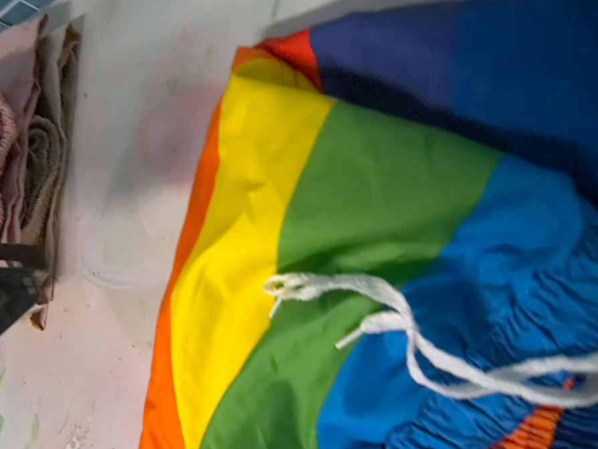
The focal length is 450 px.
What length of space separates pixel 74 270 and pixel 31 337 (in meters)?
0.117

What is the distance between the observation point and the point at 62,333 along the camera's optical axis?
423mm

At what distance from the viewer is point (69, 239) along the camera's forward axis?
44.3 centimetres

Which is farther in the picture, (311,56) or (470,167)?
(311,56)

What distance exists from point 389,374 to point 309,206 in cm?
6.9

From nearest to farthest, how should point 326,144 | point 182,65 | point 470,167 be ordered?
1. point 470,167
2. point 326,144
3. point 182,65

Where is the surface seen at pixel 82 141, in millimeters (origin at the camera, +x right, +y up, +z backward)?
(-220, 77, -453)

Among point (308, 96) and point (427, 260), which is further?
point (308, 96)

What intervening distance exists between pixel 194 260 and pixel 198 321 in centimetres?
2.8

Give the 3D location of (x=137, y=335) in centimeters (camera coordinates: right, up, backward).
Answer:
(-13.2, -8.6, -34.8)

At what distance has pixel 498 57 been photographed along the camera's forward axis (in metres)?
0.180

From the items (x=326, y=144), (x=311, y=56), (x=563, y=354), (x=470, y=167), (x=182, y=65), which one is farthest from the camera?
(x=182, y=65)

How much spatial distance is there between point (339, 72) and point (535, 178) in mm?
97

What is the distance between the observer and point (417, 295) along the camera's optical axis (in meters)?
0.164

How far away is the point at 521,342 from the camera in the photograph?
15.1cm

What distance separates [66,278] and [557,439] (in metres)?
0.430

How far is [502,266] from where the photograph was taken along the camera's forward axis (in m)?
0.157

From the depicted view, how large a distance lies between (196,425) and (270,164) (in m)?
0.120

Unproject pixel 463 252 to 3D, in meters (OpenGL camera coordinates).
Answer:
(0.055, -0.010, -0.163)

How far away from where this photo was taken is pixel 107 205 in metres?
0.406

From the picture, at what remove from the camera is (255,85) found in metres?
0.219

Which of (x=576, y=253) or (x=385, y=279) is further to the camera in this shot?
(x=385, y=279)

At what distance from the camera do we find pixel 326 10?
28.9 cm
